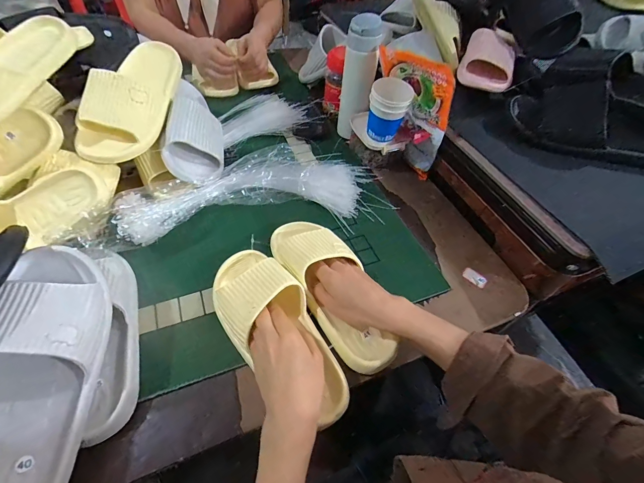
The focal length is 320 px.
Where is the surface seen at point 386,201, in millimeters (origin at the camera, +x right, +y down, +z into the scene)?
(120, -76, 597)

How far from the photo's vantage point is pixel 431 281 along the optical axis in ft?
1.66

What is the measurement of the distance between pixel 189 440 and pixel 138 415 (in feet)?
0.21

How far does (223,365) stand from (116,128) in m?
0.40

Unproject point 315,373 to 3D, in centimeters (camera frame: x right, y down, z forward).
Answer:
(-0.7, 13.9, 33.5)

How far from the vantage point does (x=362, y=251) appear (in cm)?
52.9

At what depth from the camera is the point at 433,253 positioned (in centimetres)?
53.4

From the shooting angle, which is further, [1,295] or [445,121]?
[445,121]

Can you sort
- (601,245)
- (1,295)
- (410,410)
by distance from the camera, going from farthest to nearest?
(601,245) → (410,410) → (1,295)

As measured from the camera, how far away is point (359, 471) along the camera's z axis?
0.43m

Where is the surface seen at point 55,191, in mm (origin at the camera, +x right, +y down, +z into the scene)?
(-379, -72, 454)

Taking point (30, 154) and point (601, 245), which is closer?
point (30, 154)

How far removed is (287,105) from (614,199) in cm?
74.3

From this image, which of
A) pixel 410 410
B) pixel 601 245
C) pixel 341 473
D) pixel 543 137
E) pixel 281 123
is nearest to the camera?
pixel 341 473

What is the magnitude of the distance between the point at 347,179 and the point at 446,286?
255mm

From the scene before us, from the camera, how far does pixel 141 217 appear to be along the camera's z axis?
46.2 centimetres

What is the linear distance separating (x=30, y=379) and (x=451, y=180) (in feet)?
2.17

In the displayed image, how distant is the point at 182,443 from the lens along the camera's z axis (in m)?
0.35

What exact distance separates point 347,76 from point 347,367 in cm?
54.7

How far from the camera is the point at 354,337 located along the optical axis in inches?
16.49

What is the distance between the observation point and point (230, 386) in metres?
0.39

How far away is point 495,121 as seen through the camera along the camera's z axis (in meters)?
0.60

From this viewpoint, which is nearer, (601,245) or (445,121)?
(445,121)
